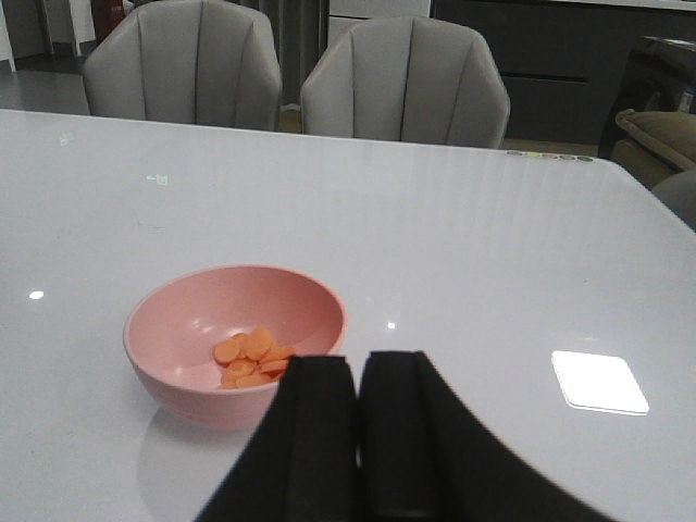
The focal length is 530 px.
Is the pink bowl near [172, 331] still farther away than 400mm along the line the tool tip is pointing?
no

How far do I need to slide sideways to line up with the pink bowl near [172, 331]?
left 121mm

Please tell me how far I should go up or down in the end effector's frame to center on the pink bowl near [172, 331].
down 108mm

